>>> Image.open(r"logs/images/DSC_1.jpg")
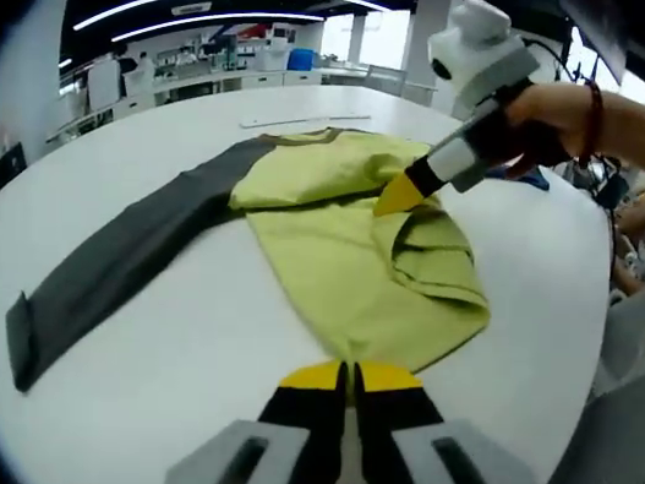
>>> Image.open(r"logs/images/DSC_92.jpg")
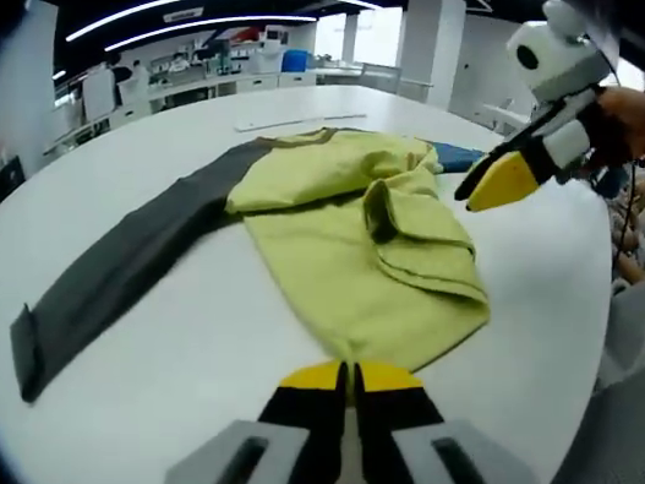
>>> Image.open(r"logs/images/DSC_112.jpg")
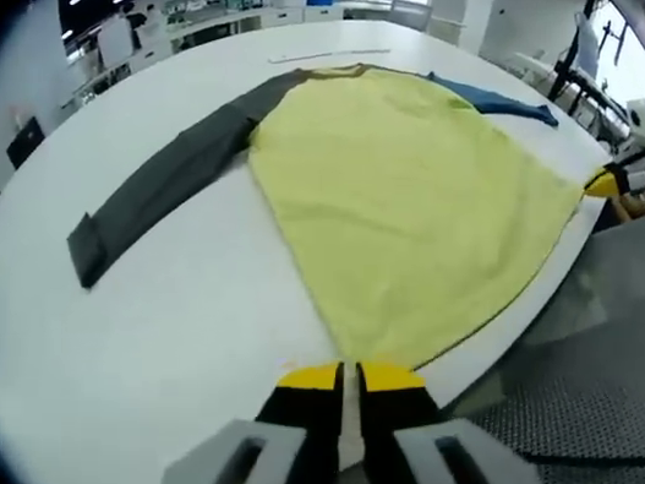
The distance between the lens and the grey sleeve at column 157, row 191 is 22.5 centimetres.
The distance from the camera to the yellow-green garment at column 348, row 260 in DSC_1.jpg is 17.6 centimetres.
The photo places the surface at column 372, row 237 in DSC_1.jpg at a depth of 19.3 centimetres.
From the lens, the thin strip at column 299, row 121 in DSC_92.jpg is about 48.1 centimetres away.
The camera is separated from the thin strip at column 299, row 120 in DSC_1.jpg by 47.7 centimetres.
